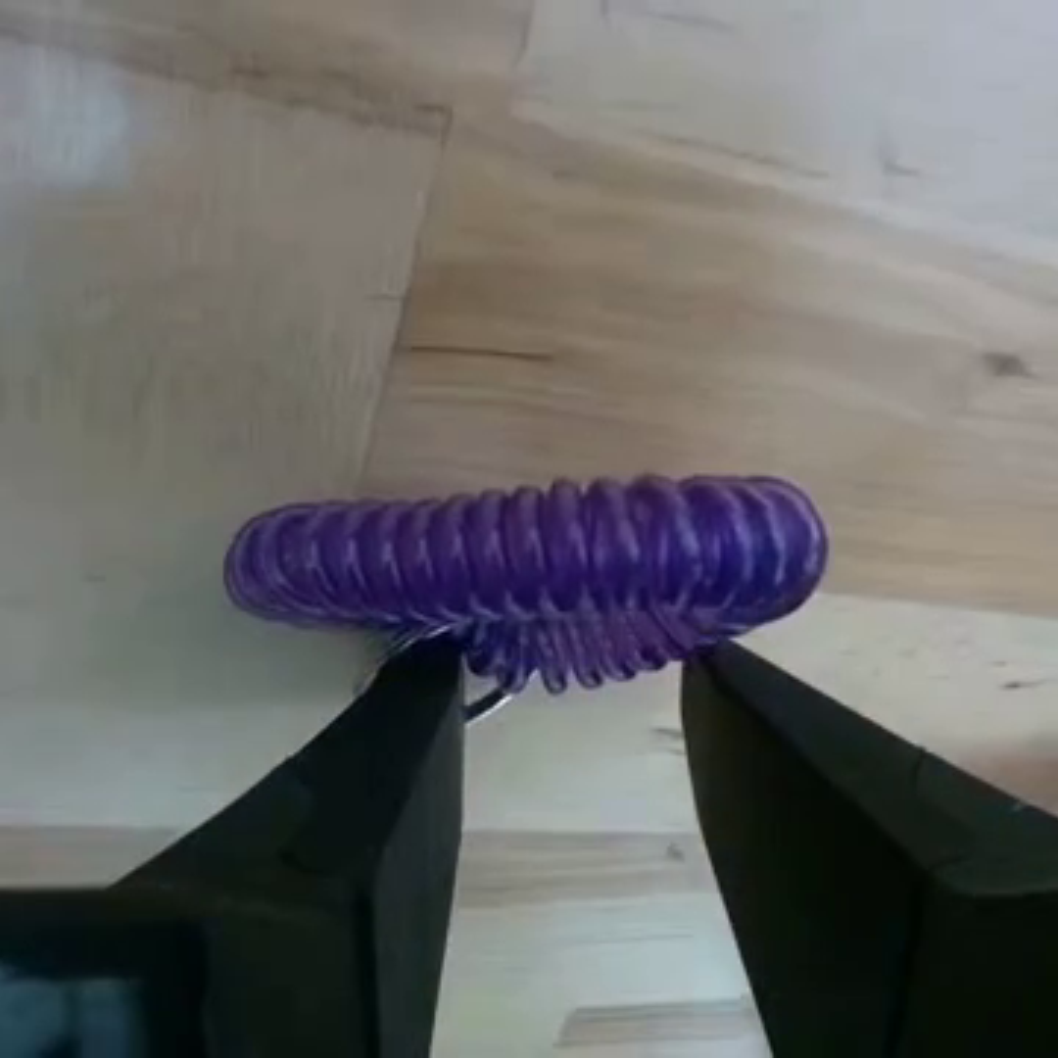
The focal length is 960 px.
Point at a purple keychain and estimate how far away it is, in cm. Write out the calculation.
Pixel: (586, 577)
Edges: (253, 613), (824, 562)
Span in pixels = √((824 - 253)² + (613 - 562)²) = 573 px
Real span ≈ 5.9 cm
Depth = focal length × real span / span in pixels = 960 × 5.9 / 573 = 9.9 cm
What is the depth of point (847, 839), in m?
0.07
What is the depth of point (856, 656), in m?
0.12
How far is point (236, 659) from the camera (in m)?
0.10
